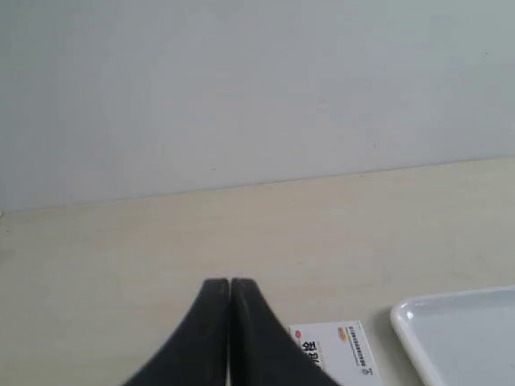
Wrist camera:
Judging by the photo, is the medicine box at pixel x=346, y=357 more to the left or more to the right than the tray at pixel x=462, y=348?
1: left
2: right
1
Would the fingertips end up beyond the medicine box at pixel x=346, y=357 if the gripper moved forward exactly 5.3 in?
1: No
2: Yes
1
